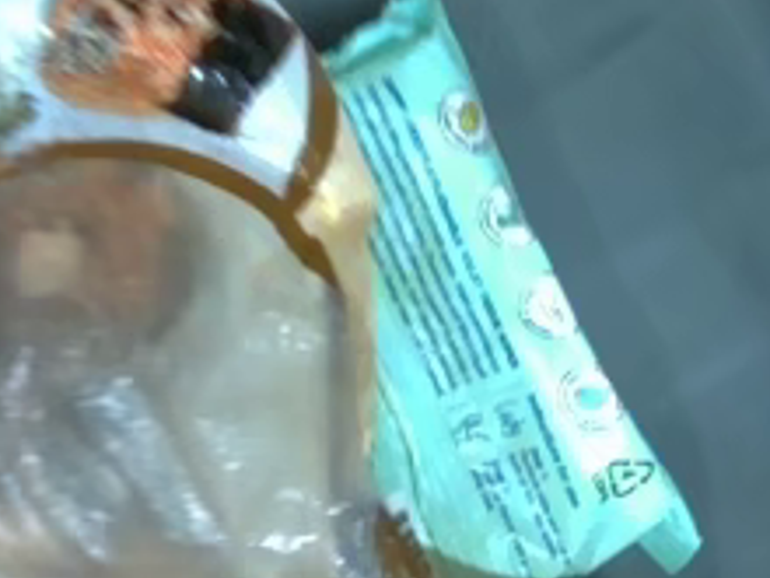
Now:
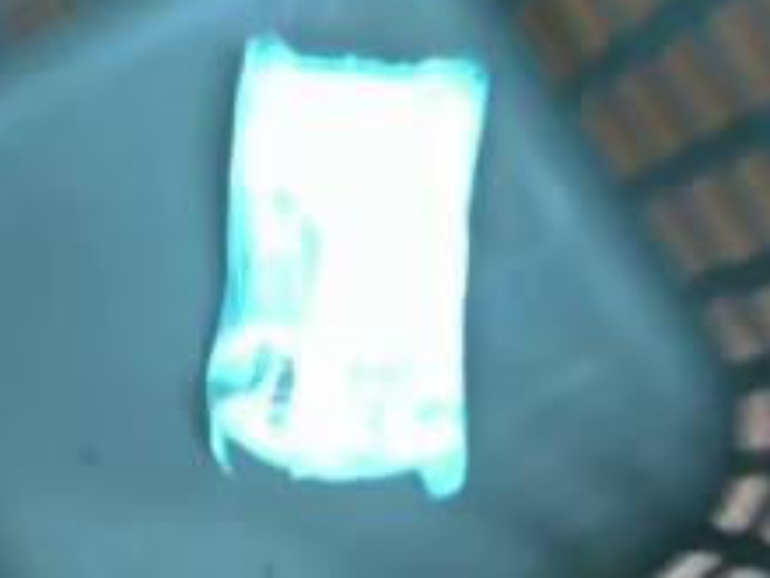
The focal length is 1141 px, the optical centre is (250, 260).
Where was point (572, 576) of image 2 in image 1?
out of view
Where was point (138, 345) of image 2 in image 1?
hidden
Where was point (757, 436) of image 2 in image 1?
out of view
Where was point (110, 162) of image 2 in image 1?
hidden
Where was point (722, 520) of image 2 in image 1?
out of view
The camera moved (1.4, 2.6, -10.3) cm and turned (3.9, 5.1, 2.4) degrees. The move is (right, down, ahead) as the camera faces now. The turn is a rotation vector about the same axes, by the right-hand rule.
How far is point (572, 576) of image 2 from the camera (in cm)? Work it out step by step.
Match in image 1: out of view, so can't triangulate
Estimated depth ≈ 33.7 cm
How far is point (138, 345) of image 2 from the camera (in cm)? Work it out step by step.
Match in image 1: hidden, so can't triangulate
Estimated depth ≈ 34.0 cm
